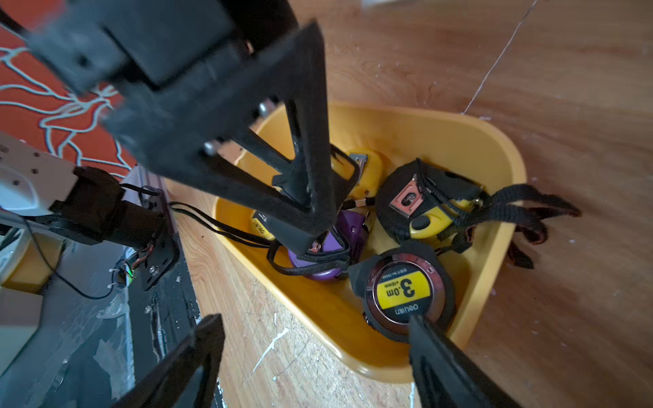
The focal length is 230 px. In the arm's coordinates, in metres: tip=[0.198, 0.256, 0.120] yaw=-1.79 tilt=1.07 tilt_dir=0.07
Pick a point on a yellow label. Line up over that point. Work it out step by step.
Yellow label: pixel (409, 288)
Spot straight below the gripper: (373, 335)
Offset right in the picture ≈ 0.030 m
Offset up in the picture ≈ 0.024 m
Picture right, in the arm's axes = (cos(yaw), sin(yaw)) = (cos(-1.79), sin(-1.79)) = (-0.217, -0.976)
Picture up, in the arm's axes = (-sin(yaw), cos(yaw)) = (0.976, -0.217)
Move = offset right × picture right + offset up × picture up = 0.030 × (-0.217, -0.976) + 0.024 × (0.976, -0.217) = (0.017, -0.034) m
Goal = tip + move = (0.198, 0.256) + (0.017, -0.034) = (0.215, 0.222) m
Distance to move = √(0.017² + (-0.034)²) = 0.038 m
Already lined up (within 0.02 m)? 0.038 ≥ 0.02, so no
